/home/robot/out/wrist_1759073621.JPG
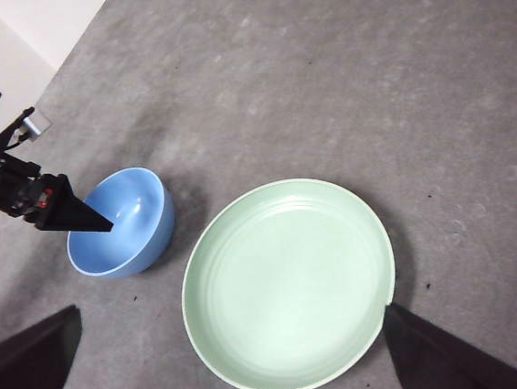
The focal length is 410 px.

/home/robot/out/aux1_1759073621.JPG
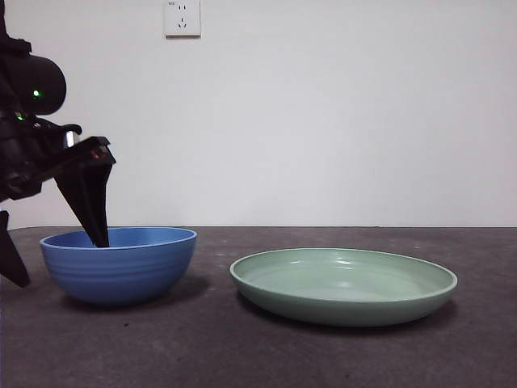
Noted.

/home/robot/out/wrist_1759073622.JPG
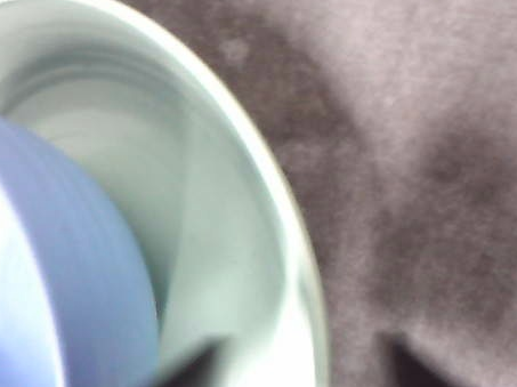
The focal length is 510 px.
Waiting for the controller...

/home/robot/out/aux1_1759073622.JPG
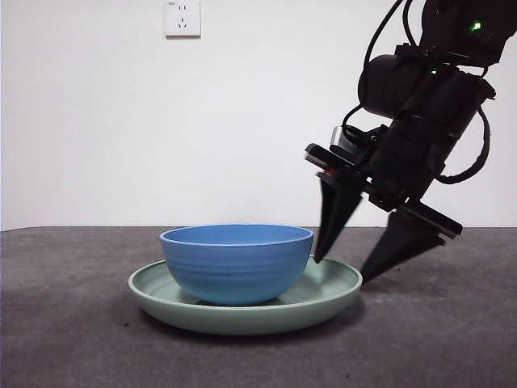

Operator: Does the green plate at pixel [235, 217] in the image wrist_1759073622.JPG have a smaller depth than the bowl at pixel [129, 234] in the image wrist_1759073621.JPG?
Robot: Yes
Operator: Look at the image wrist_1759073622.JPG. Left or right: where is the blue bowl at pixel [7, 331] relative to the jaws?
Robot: Left
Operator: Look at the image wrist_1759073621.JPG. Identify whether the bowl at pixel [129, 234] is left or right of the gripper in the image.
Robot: Left
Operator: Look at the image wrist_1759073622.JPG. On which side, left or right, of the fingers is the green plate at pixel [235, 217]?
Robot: Left
